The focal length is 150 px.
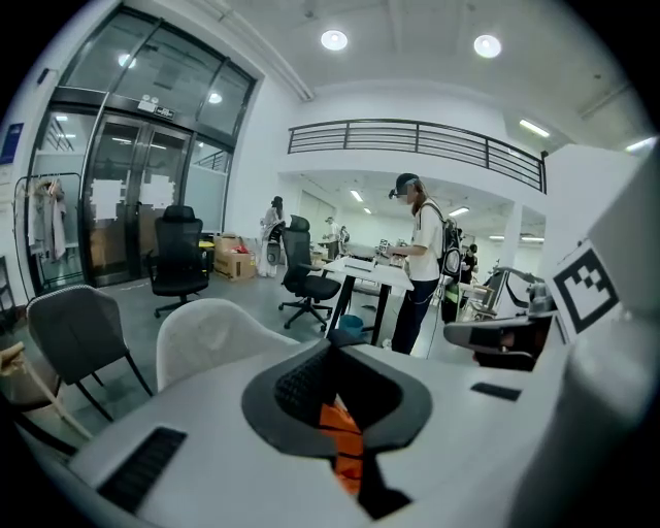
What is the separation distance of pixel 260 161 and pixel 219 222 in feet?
5.320

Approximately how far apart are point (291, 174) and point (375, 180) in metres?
2.236

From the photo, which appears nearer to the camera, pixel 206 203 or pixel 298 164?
pixel 206 203

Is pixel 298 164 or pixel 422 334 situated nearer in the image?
pixel 422 334

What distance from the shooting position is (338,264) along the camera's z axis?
135.3cm

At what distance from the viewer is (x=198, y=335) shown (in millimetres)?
342

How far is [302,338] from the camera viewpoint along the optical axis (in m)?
1.413

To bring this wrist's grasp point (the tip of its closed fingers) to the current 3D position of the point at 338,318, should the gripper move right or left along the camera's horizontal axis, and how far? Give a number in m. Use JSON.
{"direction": "right", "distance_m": 0.087}

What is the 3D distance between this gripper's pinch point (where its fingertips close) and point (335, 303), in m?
2.291

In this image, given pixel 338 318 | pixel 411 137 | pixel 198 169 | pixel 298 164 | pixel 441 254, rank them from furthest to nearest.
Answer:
pixel 298 164 > pixel 411 137 > pixel 198 169 > pixel 338 318 > pixel 441 254

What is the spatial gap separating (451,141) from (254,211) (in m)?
4.397

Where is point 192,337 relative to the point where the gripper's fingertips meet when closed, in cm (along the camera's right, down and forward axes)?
(-38.1, 14.9, 21.4)

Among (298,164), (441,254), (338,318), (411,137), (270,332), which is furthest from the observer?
(298,164)

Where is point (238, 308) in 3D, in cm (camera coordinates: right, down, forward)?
(-28.9, 14.5, 45.4)

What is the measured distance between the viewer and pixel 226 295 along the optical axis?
1.900m

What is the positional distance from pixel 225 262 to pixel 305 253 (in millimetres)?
1626

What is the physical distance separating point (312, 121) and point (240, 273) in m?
4.040

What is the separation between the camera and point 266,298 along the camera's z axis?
81.68 inches

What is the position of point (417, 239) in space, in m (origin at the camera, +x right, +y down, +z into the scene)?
(0.642, -0.177, 1.036)

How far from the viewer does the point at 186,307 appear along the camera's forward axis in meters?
0.328

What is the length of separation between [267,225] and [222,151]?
77.13 inches

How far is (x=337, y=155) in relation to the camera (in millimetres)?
2951

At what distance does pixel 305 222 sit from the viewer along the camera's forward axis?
180.8cm

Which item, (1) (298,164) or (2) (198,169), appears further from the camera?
(1) (298,164)

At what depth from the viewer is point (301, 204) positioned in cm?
536.3

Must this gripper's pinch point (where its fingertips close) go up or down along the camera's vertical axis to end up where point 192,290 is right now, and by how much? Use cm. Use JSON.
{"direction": "down", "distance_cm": 17.1}

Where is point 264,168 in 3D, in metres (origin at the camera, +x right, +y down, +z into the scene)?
(-1.472, -2.207, 3.125)
